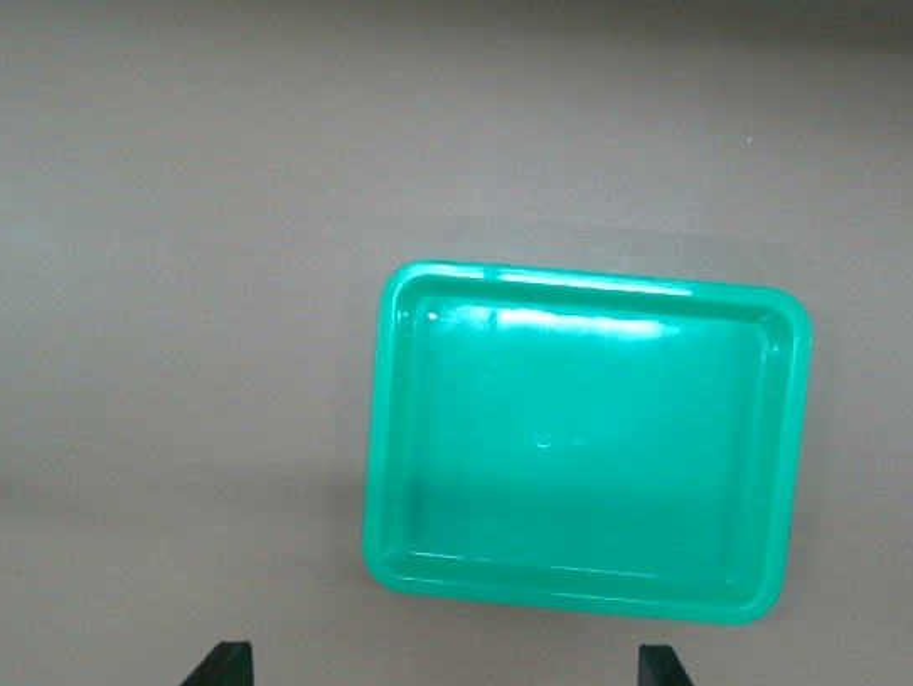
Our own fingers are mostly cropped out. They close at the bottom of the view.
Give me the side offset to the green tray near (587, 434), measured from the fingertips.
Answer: Right 90 mm.
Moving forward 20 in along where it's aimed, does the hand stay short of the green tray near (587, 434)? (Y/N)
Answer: N.
